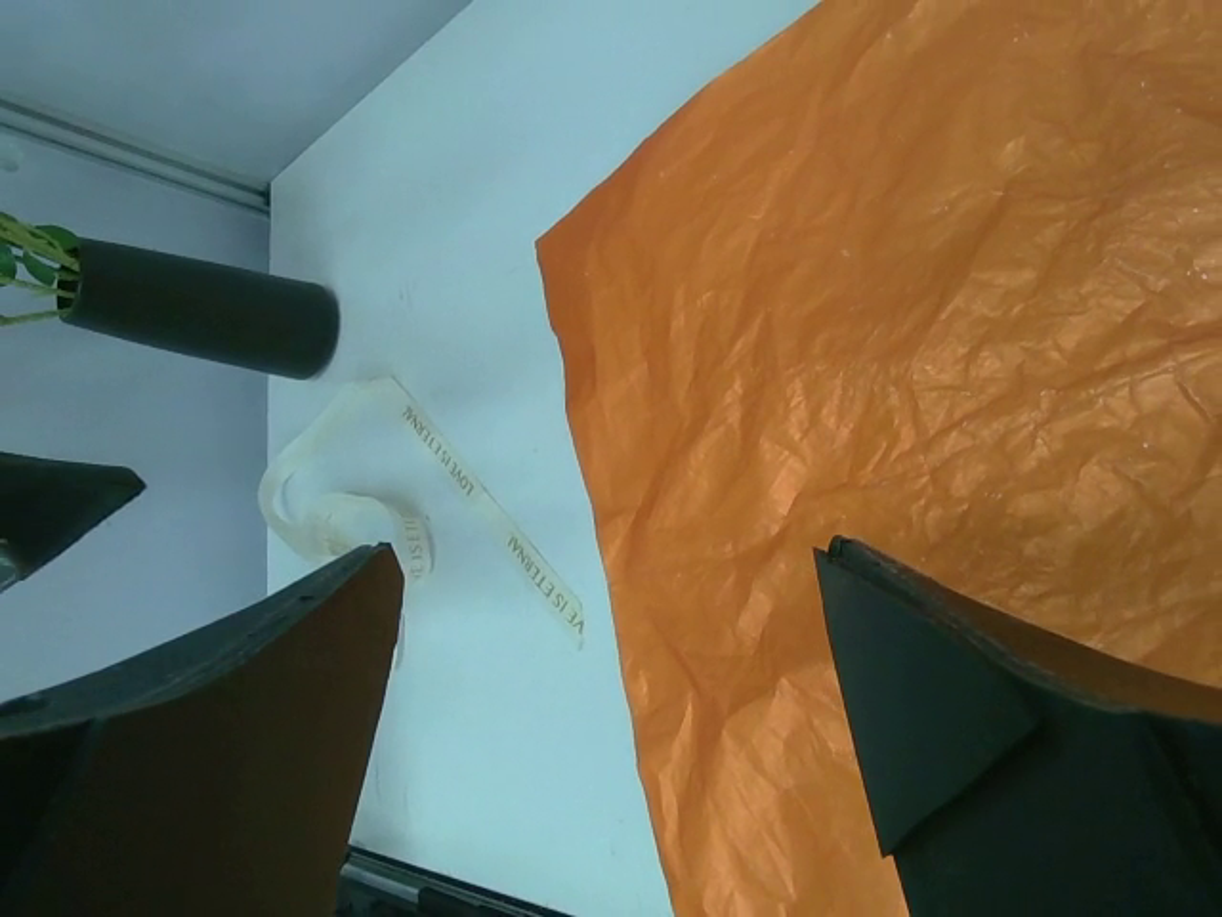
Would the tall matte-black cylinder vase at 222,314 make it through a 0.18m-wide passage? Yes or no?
Yes.

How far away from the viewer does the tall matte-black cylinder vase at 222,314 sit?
Approximately 25.6in.

